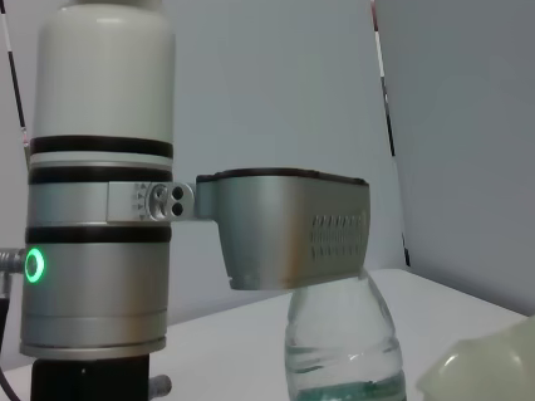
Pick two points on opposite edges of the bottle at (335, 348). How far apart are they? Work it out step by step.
Physical size ≈ 5.7 cm
Edges: (285, 353), (399, 343)
Size in pixels = √((399 - 285)² + (353 - 343)²) = 114 px
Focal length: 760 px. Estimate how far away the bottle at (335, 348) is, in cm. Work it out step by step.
Distance = focal length × physical size / size in pixels = 760 × 5.7 / 114 = 38.0 cm
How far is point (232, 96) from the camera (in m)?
0.836
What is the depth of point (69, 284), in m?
0.301
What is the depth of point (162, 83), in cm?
33.2
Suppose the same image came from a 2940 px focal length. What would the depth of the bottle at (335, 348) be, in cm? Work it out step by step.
Distance = focal length × physical size / size in pixels = 2940 × 5.7 / 114 = 147.0 cm
